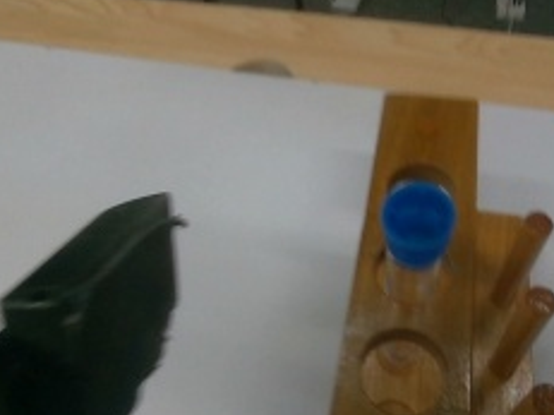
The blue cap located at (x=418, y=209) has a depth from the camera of 12 cm.
